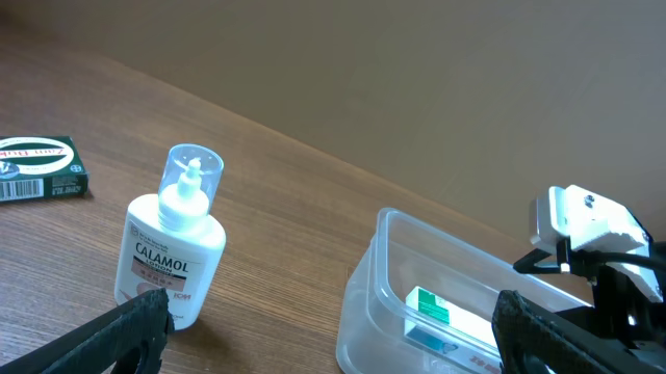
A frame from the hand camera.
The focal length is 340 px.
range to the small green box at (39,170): 274 millimeters
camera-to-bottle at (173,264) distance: 203 millimeters
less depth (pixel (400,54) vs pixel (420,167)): pixel (400,54)
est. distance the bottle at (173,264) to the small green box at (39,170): 172 millimeters
